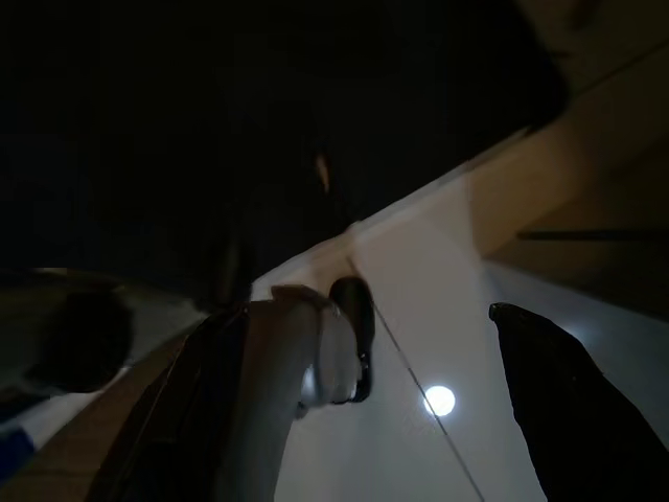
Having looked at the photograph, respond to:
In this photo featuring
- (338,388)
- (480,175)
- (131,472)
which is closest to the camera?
(131,472)

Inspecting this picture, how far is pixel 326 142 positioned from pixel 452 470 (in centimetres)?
51.4

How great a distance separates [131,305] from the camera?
14.84 inches

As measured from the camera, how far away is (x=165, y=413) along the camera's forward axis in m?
0.073

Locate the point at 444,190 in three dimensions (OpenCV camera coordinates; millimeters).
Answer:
(160, -80, 617)

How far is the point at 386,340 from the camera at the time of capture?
63.3 centimetres

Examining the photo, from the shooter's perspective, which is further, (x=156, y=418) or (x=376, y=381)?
(x=376, y=381)

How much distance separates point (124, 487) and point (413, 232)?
1.910 ft

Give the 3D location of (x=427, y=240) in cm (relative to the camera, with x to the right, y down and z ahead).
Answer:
(13.5, -0.9, 62.2)

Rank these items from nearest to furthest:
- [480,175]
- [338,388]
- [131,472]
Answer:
[131,472] → [338,388] → [480,175]

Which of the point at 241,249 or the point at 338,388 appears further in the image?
the point at 241,249

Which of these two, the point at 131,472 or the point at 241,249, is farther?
the point at 241,249

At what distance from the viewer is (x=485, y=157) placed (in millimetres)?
611

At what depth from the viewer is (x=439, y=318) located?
623 millimetres

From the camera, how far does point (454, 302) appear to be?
62.0 cm

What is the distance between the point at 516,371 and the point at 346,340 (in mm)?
286

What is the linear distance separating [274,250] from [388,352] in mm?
229

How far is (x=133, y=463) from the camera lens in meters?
0.066

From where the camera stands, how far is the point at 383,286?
24.85 inches

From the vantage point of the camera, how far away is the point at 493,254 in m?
0.612

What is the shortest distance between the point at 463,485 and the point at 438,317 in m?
0.249

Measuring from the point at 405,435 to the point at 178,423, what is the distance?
2.056ft

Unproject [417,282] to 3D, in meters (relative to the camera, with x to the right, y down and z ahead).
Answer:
(0.122, 0.054, 0.626)
